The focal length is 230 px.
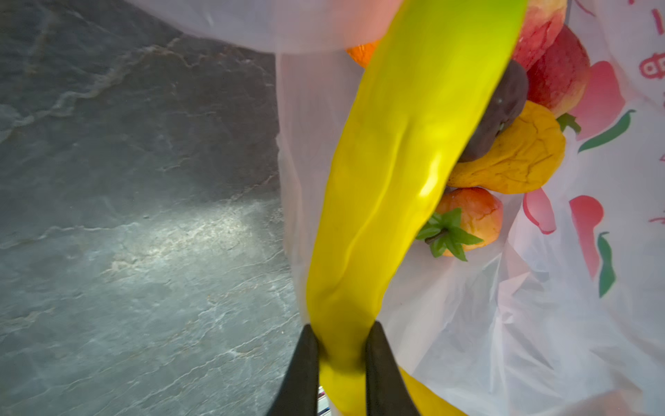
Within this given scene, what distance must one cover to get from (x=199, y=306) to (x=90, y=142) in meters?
0.098

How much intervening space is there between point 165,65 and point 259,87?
0.129ft

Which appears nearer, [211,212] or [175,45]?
[175,45]

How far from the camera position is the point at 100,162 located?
4.03 inches

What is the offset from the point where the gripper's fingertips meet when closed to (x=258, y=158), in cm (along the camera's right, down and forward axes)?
(-4.3, -7.5, 3.7)

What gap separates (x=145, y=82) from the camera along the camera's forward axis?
100 mm

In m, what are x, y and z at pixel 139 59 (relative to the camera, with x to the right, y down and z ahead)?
(-0.082, -0.056, 0.097)

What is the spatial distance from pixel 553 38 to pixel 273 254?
21.5cm

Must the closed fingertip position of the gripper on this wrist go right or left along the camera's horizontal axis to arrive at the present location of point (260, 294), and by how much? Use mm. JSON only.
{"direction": "left", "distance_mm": 52}

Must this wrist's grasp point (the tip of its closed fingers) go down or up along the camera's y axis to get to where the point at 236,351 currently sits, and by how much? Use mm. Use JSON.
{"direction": "down", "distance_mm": 49}

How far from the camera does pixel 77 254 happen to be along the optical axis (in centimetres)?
11.0

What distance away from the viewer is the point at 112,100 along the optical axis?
0.097 metres

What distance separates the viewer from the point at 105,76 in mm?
94

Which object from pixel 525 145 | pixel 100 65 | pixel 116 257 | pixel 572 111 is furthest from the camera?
pixel 572 111

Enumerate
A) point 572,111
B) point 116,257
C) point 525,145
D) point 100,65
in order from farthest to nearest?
point 572,111
point 525,145
point 116,257
point 100,65

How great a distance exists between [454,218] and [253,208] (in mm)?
138

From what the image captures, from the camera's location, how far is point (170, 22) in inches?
3.82

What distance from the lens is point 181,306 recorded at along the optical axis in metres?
0.140

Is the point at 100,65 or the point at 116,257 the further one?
the point at 116,257

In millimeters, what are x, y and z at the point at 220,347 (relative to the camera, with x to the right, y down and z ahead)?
(-81, 93, 163)

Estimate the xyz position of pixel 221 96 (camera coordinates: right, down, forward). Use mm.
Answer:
(-56, -49, 114)

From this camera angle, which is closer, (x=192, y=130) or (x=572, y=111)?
(x=192, y=130)

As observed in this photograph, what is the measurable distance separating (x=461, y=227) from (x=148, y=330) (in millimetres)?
209

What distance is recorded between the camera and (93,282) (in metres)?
0.116

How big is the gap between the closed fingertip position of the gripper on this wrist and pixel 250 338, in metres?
0.108

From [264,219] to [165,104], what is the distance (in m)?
0.072

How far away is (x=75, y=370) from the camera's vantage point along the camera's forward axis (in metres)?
0.127
